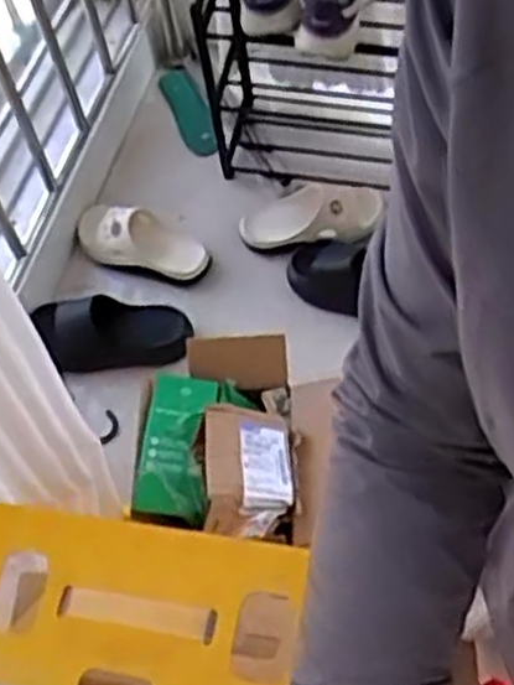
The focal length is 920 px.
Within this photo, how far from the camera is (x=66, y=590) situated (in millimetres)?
619

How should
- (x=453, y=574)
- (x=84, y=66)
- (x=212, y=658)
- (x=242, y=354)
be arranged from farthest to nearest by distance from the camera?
1. (x=84, y=66)
2. (x=242, y=354)
3. (x=212, y=658)
4. (x=453, y=574)

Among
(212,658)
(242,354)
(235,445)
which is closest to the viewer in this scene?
(212,658)

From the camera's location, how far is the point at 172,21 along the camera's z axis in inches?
72.26

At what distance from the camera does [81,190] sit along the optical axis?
191.8 centimetres

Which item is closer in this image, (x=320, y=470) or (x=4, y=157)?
(x=320, y=470)

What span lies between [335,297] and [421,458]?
1142mm

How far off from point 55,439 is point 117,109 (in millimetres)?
843

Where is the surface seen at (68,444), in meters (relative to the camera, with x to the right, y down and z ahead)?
(-0.228, 0.122, 1.166)

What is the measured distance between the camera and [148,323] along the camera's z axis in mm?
1507

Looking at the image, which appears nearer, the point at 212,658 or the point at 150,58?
the point at 212,658

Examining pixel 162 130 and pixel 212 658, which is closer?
pixel 212 658

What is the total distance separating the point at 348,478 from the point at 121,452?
1145 mm

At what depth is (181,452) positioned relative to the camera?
1265 mm

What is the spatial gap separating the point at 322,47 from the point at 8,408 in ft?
2.277

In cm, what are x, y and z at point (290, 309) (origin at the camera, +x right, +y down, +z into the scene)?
(5.8, -5.8, 157.6)

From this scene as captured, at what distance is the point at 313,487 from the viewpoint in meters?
1.281

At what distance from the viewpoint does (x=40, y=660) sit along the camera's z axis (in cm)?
60.7

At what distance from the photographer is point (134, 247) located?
1600mm

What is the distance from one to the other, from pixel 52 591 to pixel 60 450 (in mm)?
536

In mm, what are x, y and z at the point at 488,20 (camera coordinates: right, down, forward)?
(60, -83, 228)

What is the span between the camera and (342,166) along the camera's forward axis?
5.598ft

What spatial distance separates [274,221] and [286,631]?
3.225 feet
